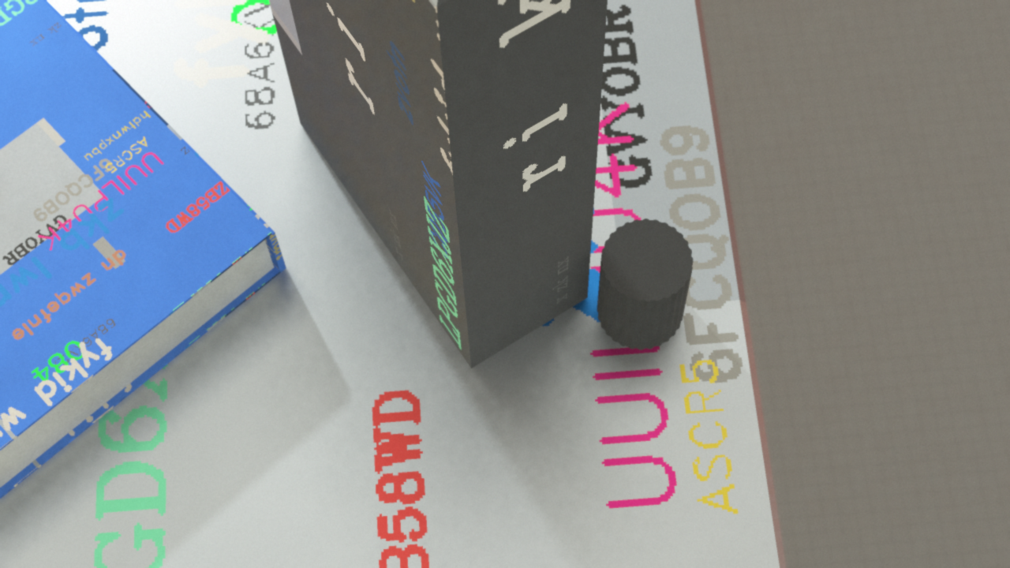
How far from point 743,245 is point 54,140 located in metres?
0.927

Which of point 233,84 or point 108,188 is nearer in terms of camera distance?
point 108,188

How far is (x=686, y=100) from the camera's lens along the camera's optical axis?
46.3cm

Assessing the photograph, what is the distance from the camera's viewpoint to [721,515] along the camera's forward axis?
411 millimetres

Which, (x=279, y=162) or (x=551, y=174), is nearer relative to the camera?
(x=551, y=174)

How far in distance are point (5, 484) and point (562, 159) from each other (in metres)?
0.170

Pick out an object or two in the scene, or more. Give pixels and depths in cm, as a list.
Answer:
- cap (644,283): 40.5 cm

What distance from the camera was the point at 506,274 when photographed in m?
0.392

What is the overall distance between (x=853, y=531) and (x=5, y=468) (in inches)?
35.16

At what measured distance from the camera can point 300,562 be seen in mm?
408

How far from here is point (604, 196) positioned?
1.478 feet

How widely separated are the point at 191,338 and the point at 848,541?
33.79 inches

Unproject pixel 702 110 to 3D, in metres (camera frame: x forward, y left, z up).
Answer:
(0.461, -0.056, 0.049)

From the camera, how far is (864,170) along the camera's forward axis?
4.379ft

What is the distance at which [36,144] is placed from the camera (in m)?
0.434

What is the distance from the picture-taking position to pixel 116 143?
0.434m

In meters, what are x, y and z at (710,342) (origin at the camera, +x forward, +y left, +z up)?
(0.431, -0.054, -0.015)

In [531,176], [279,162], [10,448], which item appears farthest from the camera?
[279,162]
